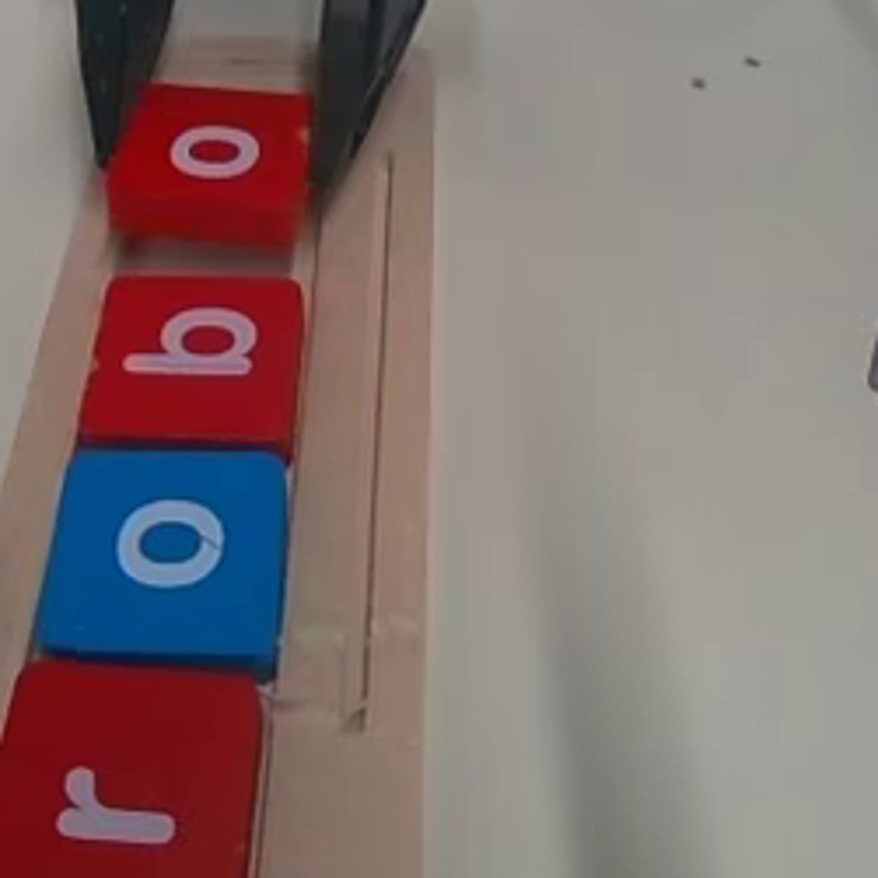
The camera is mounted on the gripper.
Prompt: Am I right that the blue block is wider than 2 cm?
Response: Yes

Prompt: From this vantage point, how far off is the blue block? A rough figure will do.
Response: Maybe 18 cm.

